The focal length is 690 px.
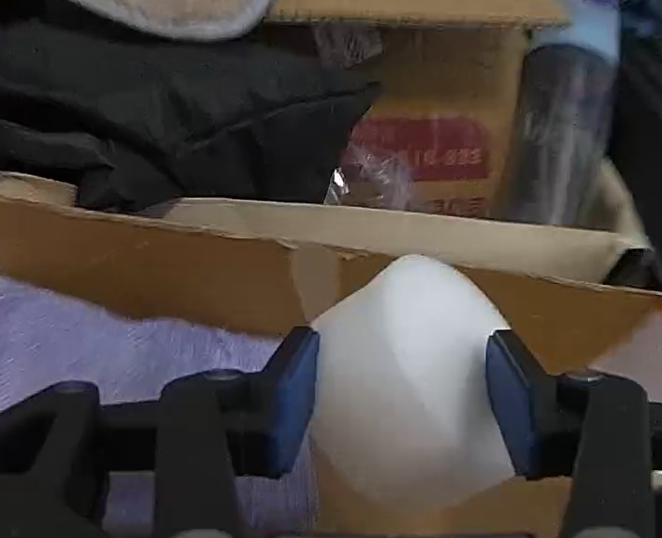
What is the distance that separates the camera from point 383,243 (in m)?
0.363

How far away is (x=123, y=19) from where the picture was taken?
31.0cm

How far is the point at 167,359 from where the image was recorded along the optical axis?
254 millimetres

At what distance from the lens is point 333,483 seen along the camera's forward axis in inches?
10.68

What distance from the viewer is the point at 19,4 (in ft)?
1.090

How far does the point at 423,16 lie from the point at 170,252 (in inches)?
7.45

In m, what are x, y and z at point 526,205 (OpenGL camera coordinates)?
(0.135, 0.043, -0.467)

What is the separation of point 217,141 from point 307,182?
5.4 cm

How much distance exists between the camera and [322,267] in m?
0.280

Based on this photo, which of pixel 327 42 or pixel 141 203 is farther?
pixel 327 42

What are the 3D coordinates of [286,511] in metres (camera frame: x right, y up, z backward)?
(-0.018, -0.092, -0.251)

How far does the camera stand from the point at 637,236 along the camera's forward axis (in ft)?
1.432

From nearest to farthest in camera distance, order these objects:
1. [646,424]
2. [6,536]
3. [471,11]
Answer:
[6,536], [646,424], [471,11]

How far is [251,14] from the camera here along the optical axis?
322 millimetres

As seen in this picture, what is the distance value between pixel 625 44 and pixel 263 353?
1.400 ft

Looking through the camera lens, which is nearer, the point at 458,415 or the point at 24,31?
the point at 458,415

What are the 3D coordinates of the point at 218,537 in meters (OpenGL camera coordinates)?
(-0.012, -0.028, -0.068)

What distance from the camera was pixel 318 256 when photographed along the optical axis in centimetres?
27.5

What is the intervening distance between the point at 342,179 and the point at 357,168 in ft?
0.046

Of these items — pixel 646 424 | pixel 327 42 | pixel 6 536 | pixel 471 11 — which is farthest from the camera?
pixel 327 42

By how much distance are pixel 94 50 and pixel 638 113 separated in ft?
1.250

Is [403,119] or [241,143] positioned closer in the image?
[241,143]

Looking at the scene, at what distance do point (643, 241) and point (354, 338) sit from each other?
0.350m
